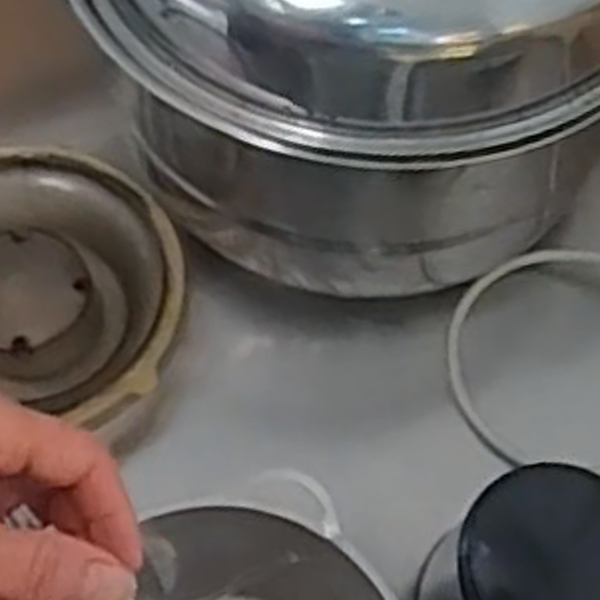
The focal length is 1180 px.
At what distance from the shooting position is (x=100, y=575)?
37.0cm

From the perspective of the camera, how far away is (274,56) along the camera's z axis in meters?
0.498

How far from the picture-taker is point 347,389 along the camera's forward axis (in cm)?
80.2

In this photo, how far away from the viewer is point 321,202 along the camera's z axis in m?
0.636

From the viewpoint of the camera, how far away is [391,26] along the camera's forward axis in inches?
18.33

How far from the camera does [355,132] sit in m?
0.505

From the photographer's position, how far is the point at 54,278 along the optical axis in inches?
26.04

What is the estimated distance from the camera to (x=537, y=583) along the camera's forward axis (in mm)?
503

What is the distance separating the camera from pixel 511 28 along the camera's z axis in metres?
0.467
